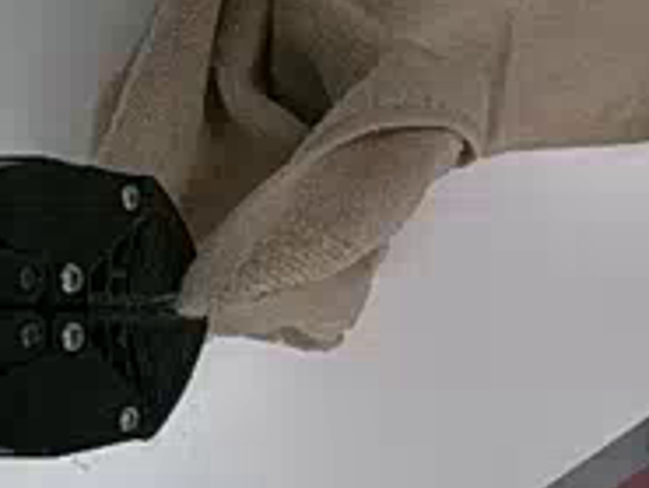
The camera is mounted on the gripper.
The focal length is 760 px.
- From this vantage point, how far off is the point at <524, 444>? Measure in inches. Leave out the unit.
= 21.1
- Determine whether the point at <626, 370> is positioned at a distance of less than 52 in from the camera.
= yep
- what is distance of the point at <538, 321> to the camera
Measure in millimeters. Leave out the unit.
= 481
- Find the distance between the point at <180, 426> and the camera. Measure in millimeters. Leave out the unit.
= 427
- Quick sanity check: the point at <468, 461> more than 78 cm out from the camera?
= nope
